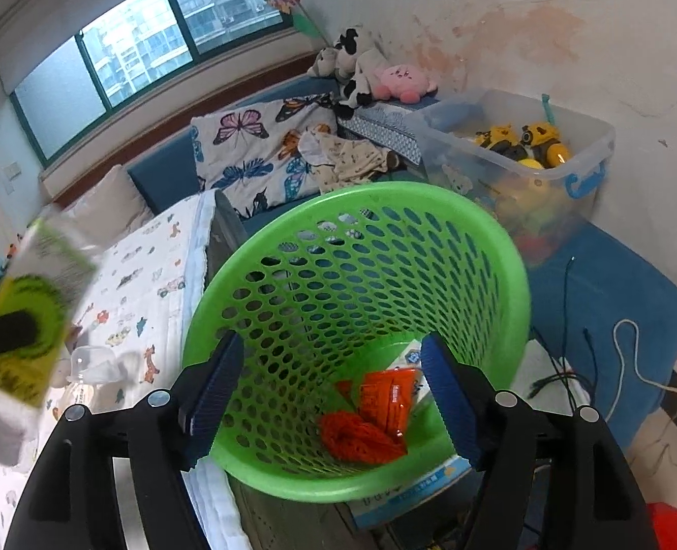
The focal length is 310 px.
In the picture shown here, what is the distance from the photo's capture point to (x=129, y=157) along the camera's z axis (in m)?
1.256

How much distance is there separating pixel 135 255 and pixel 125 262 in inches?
1.09

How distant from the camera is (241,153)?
1.084 meters

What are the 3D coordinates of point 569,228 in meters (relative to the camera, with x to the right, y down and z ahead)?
(0.488, -0.089, 0.524)

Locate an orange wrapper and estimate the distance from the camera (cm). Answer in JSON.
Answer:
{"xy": [388, 397], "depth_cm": 33.1}

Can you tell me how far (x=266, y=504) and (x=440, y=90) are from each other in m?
1.139

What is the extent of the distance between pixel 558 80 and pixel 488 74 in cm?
24.3

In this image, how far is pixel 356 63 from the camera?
0.989 meters

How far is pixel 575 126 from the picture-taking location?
0.484 metres

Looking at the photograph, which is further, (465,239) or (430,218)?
(430,218)

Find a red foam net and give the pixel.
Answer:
(360, 435)

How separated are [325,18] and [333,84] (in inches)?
19.41

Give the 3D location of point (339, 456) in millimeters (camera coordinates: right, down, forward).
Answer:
(2, 199, 302)

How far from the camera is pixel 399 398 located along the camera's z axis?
324mm

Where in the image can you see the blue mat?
(605, 334)

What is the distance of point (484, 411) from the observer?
0.243 feet

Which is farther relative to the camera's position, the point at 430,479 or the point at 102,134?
the point at 102,134

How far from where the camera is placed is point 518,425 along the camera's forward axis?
64 millimetres

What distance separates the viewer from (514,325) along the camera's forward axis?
15.3 centimetres

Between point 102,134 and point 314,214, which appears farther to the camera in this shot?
point 102,134
